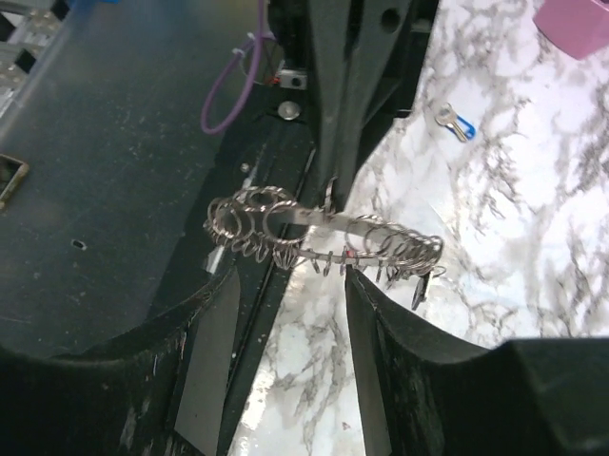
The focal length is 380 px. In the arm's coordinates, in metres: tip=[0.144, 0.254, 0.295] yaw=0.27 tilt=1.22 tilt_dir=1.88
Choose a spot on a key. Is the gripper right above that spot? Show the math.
Key: pixel (447, 118)
Where the gripper would land: (331, 334)
Gap right in the image: about 0.160 m
Gap up in the image: about 0.267 m
Image right, in the arm's axes = (cos(yaw), sin(yaw)) = (cos(0.27), sin(0.27)) = (0.964, 0.267)
Image up, in the arm's axes = (-sin(yaw), cos(yaw)) = (-0.267, 0.964)
Move = gap right * image right + gap up * image up = 0.160 * (0.964, 0.267) + 0.267 * (-0.267, 0.964) = (0.083, 0.300) m
New position = tip + move = (0.144, 0.254) + (0.083, 0.300) = (0.227, 0.554) m
Distance to move = sqrt(0.083^2 + 0.300^2) = 0.311 m
Lined up (within 0.02 m)? 0.311 >= 0.02, so no
